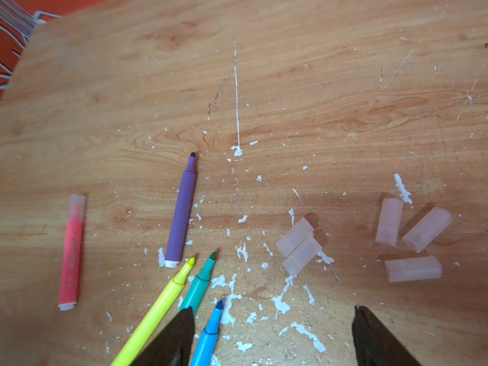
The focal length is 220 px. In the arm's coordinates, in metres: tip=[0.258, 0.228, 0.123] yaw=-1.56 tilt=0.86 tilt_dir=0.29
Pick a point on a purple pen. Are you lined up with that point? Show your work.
Purple pen: at (187, 182)
Going straight down, the gripper lands at: (314, 300)
Gap right in the image ≈ -0.136 m
Gap up in the image ≈ 0.113 m
Image right, in the arm's axes = (cos(yaw), sin(yaw)) = (cos(-1.56), sin(-1.56)) = (0.011, -1.000)
Image up, in the arm's axes = (-sin(yaw), cos(yaw)) = (1.000, 0.011)
Move = gap right · image right + gap up · image up = -0.136 · (0.011, -1.000) + 0.113 · (1.000, 0.011) = (0.112, 0.137) m
Goal = tip + move = (0.258, 0.228) + (0.112, 0.137) = (0.370, 0.365) m
Distance to move = √(0.112² + 0.137²) = 0.177 m
Lined up (within 0.02 m)? 0.177 ≥ 0.02, so no
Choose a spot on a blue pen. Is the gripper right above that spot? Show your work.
Blue pen: at (207, 341)
Going straight down, the gripper lands at: (314, 300)
Gap right in the image ≈ -0.094 m
Gap up in the image ≈ -0.033 m
Image right, in the arm's axes = (cos(yaw), sin(yaw)) = (cos(-1.56), sin(-1.56)) = (0.011, -1.000)
Image up, in the arm's axes = (-sin(yaw), cos(yaw)) = (1.000, 0.011)
Move = gap right · image right + gap up · image up = -0.094 · (0.011, -1.000) + (-0.033) · (1.000, 0.011) = (-0.034, 0.094) m
Goal = tip + move = (0.258, 0.228) + (-0.034, 0.094) = (0.224, 0.322) m
Distance to move = √((-0.034)² + 0.094²) = 0.100 m
Lined up (within 0.02 m)? 0.100 ≥ 0.02, so no
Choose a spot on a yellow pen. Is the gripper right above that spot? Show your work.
Yellow pen: at (146, 327)
Going straight down, the gripper lands at: (314, 300)
Gap right in the image ≈ -0.162 m
Gap up in the image ≈ -0.026 m
Image right, in the arm's axes = (cos(yaw), sin(yaw)) = (cos(-1.56), sin(-1.56)) = (0.011, -1.000)
Image up, in the arm's axes = (-sin(yaw), cos(yaw)) = (1.000, 0.011)
Move = gap right · image right + gap up · image up = -0.162 · (0.011, -1.000) + (-0.026) · (1.000, 0.011) = (-0.028, 0.162) m
Goal = tip + move = (0.258, 0.228) + (-0.028, 0.162) = (0.230, 0.390) m
Distance to move = √((-0.028)² + 0.162²) = 0.164 m
Lined up (within 0.02 m)? 0.164 ≥ 0.02, so no
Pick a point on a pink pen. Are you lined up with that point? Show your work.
Pink pen: at (69, 287)
Going straight down, the gripper lands at: (314, 300)
Gap right in the image ≈ -0.281 m
Gap up in the image ≈ 0.006 m
Image right, in the arm's axes = (cos(yaw), sin(yaw)) = (cos(-1.56), sin(-1.56)) = (0.011, -1.000)
Image up, in the arm's axes = (-sin(yaw), cos(yaw)) = (1.000, 0.011)
Move = gap right · image right + gap up · image up = -0.281 · (0.011, -1.000) + 0.006 · (1.000, 0.011) = (0.003, 0.281) m
Goal = tip + move = (0.258, 0.228) + (0.003, 0.281) = (0.261, 0.509) m
Distance to move = √(0.003² + 0.281²) = 0.281 m
Lined up (within 0.02 m)? 0.281 ≥ 0.02, so no
